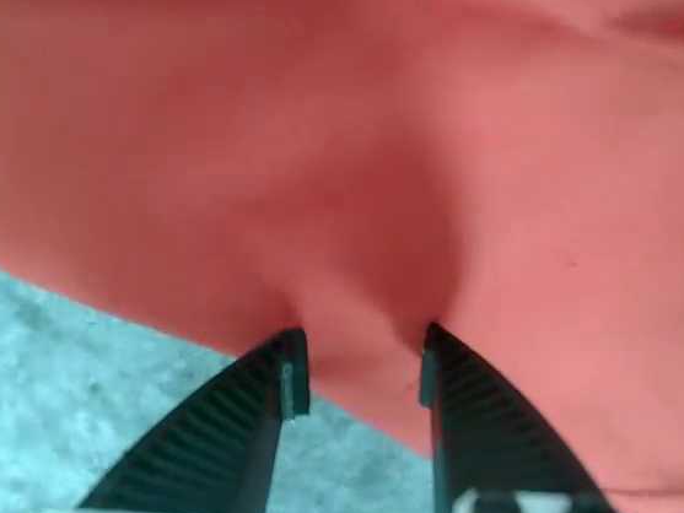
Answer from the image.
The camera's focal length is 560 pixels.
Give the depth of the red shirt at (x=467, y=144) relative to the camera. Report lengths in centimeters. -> roughly 10.7 centimeters
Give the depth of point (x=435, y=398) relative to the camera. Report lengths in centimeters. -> roughly 10.6 centimeters
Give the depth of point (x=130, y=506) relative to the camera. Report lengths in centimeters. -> roughly 8.2 centimeters
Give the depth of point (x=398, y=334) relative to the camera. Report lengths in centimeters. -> roughly 13.1 centimeters
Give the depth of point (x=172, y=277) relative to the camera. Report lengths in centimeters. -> roughly 12.5 centimeters
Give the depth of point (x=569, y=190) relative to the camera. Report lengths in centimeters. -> roughly 11.2 centimeters
